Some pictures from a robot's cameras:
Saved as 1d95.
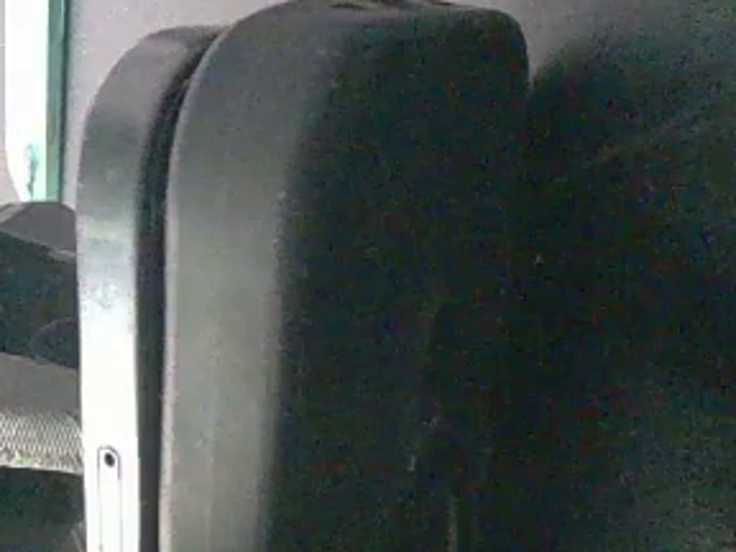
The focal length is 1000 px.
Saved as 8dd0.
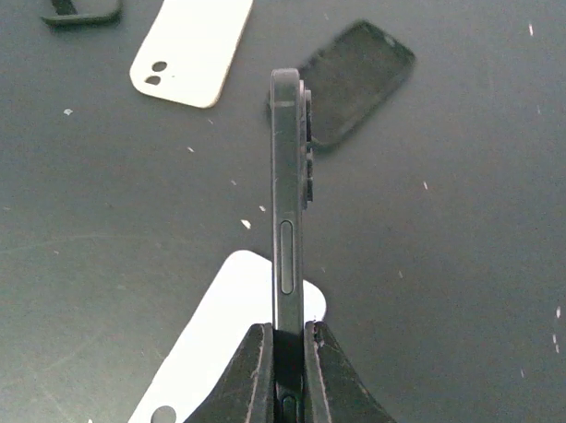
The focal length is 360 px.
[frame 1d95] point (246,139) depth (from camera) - 8 centimeters
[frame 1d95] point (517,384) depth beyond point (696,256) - 3 centimeters
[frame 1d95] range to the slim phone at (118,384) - 9 centimeters
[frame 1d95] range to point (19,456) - 14 centimeters
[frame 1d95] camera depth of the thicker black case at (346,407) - 8 centimeters
